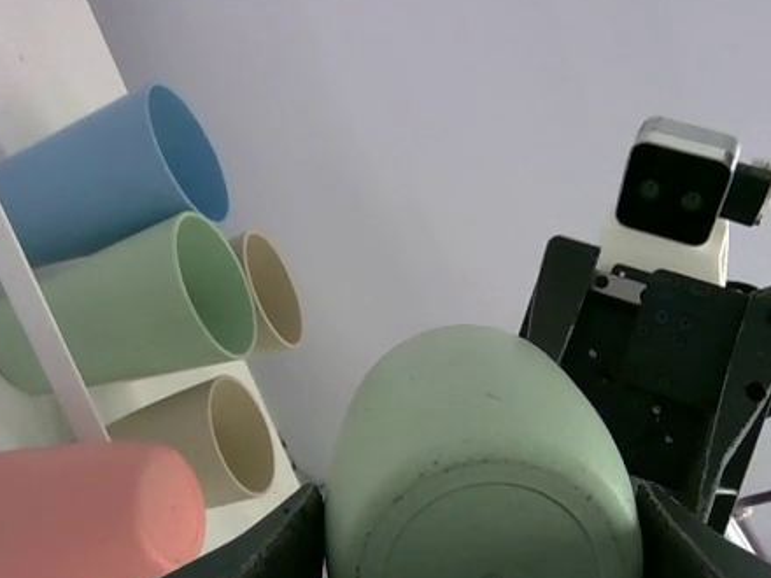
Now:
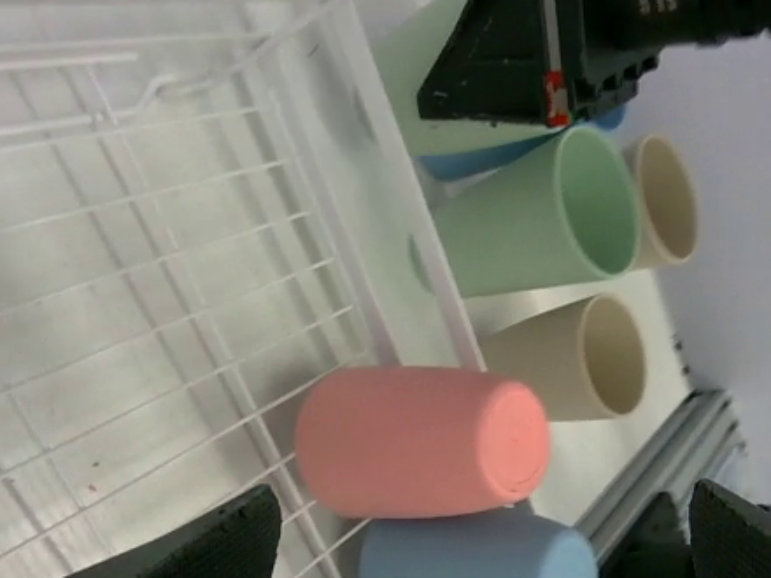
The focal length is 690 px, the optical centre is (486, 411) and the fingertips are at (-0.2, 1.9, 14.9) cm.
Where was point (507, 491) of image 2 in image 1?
[168, 561]
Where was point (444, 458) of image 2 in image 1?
[93, 532]
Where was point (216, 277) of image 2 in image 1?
out of view
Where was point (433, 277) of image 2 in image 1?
[39, 348]
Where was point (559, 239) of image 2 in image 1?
[184, 316]
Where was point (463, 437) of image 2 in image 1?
[118, 504]
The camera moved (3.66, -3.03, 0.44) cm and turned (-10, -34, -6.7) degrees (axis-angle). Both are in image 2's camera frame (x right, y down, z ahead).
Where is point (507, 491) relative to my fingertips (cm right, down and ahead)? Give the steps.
In image 1: (168, 561)
Lens distortion: small
With the camera's turn undone = (168, 561) rotated by (10, 34, 6.7) degrees = (593, 417)
Parallax in x = 593 - 507 = 86 px
Pixels from centre = 593 - 486 = 107 px
Depth = (focal length × move right - pixels from centre × move ahead) / parallax = (690 × 3.66 - 107 × 0.44) / 86 = (2525.4 - 47.08) / 86 = 2478.32 / 86 = 28.8 cm
Right of the camera = (x - centre x) × depth / focal length = (507 - 486) × 28.8 / 690 = 0.9 cm
Down from the camera = (y - centre y) × depth / focal length = (491 - 411) × 28.8 / 690 = 3.3 cm
From the fingertips = (right, down, depth) - fingertips = (0.9, 3.3, 28.8) - (-0.2, 1.9, 14.9) = (1.1, 1.4, 13.9) cm
Between the fingers? no
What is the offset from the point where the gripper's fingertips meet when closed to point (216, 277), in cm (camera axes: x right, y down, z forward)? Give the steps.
In image 1: out of view, so can't triangulate
Depth by eye ≈ 34.6 cm
Right of the camera ≈ -13.7 cm
Down from the camera ≈ -6.8 cm
From the fingertips = (right, down, depth) - fingertips = (-13.7, -6.8, 34.6) - (-0.2, 1.9, 14.9) = (-13.5, -8.7, 19.7) cm
Between the fingers? no
